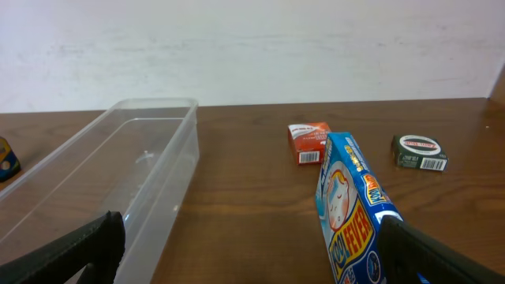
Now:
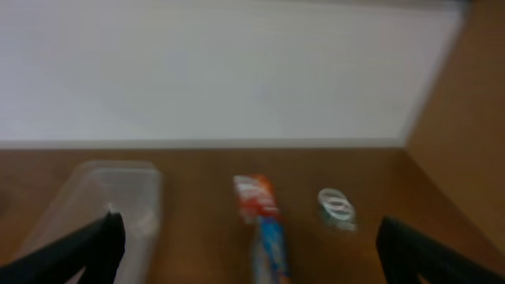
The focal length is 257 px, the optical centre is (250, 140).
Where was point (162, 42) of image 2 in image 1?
out of view
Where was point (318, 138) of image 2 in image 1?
[379, 93]
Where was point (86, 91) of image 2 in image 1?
[125, 43]
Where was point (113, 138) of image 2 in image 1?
[152, 98]
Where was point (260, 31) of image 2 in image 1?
out of view
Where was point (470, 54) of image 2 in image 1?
out of view
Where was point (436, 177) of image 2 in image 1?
out of view
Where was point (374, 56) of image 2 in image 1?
out of view
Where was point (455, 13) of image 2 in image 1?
out of view
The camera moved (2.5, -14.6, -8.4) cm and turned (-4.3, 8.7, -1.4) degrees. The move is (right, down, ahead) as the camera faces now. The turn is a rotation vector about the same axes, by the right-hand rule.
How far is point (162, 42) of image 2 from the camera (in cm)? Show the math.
In image 1: out of view, so can't triangulate
Estimated depth ≈ 52.7 cm
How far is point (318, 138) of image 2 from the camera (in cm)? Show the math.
In image 1: (379, 93)
Lens distortion: small
Without the rotation = (379, 93) rotated by (4.3, -8.7, 1.4) degrees = (336, 79)
Shift in y = 79 − 138 = -59 px
Pixels from centre = 79 − 140 = -61 px
Depth = (focal length × move down − pixels from centre × move ahead) ÷ shift = (257 × (-14.6) − (-61) × (-8.4)) ÷ (-59) = (-3752.2 − 512.4) ÷ (-59) = -4264.6 ÷ (-59) = 72.3 cm
